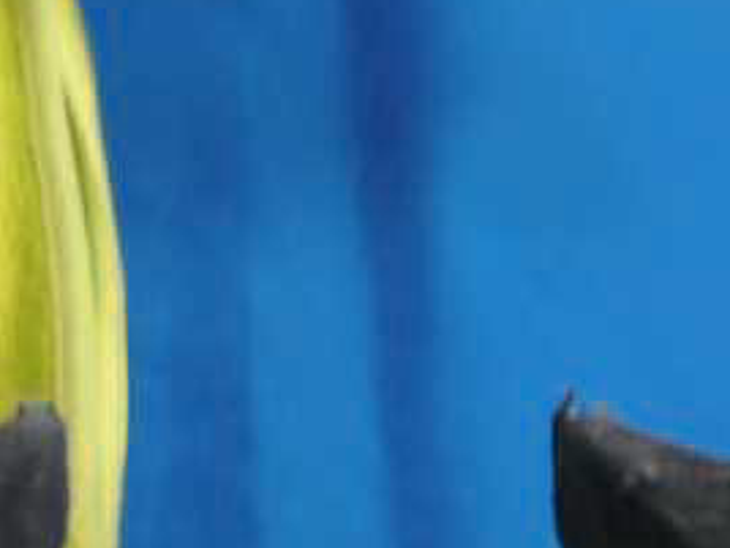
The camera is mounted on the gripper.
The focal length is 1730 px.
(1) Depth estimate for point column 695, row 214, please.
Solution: roughly 28.0 centimeters
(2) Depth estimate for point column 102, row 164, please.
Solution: roughly 24.3 centimeters
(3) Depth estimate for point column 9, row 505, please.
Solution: roughly 14.5 centimeters
